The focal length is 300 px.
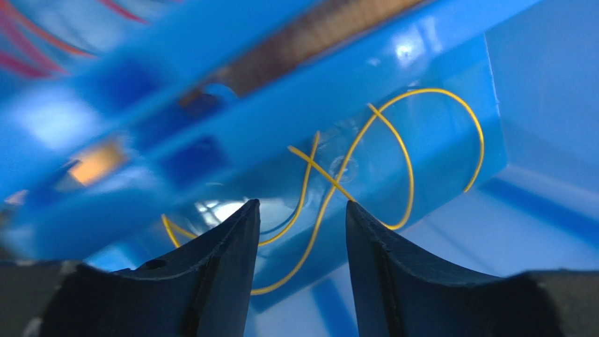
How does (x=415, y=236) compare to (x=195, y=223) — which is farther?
(x=415, y=236)

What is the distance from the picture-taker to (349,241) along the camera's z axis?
0.135 metres

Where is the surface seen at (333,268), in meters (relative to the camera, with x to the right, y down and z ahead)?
(0.020, 0.067, 0.209)

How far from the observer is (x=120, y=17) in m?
0.132

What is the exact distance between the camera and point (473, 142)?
0.668ft

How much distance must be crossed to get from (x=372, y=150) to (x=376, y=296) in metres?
0.115

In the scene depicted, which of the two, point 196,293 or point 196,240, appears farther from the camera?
point 196,240

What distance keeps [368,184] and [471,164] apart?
7.7 cm

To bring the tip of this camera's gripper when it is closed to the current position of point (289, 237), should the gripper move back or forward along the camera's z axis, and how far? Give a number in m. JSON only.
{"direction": "forward", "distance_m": 0.044}

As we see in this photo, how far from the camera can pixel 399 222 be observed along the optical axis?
0.209 meters

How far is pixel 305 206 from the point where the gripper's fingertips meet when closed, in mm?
40

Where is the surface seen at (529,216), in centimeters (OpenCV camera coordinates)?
(13.2, 2.6, 17.5)

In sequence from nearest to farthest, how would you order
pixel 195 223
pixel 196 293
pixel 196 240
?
pixel 196 293 → pixel 196 240 → pixel 195 223

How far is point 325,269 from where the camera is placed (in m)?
0.207

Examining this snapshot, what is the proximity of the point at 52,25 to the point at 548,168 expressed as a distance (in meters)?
0.269

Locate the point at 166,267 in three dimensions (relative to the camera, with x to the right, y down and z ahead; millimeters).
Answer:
(-32, 22, 70)

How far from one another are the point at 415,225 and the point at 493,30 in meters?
0.127

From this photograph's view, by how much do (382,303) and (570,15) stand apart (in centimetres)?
14.8

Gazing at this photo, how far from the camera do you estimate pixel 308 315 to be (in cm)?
19.3

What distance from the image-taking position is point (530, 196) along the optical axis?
186 millimetres

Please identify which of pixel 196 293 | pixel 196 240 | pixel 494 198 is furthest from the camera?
pixel 494 198

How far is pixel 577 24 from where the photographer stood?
0.130 meters

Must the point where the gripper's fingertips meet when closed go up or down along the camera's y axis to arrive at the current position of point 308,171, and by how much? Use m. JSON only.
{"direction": "up", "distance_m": 0.019}

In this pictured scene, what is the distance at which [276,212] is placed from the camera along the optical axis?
186mm

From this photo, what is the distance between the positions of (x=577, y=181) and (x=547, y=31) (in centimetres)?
8.7

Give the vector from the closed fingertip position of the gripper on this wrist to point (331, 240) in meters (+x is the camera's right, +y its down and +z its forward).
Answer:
(0.019, 0.027, 0.051)

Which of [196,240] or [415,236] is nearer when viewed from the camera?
[196,240]
